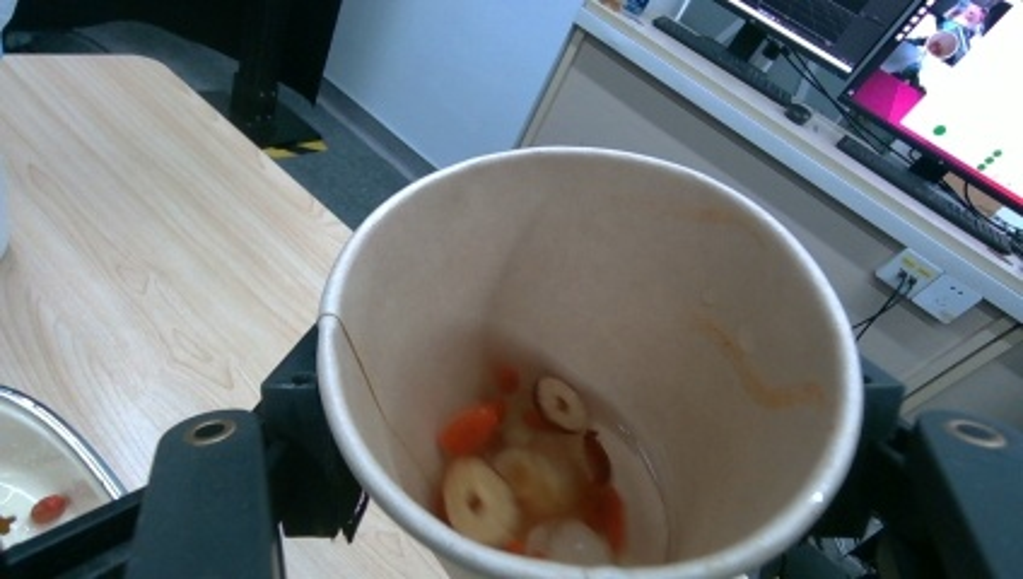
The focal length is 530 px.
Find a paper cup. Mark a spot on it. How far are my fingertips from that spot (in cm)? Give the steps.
Where the fingertips would meet: at (551, 320), depth ~ 11.2 cm
Paper cup: at (577, 261), depth ~ 11.9 cm
Ahead = object depth - fingertip depth = 11.9 - 11.2 = 0.7 cm
Right of the fingertips ~ 0.7 cm
Down from the fingertips ~ -1.3 cm
Distance = sqrt(ahead**2 + right**2 + down**2) = sqrt(0.7**2 + 0.7**2 + (-1.3)**2) = 1.6 cm
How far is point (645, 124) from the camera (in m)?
1.336
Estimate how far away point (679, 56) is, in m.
1.253
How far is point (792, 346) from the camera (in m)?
0.080
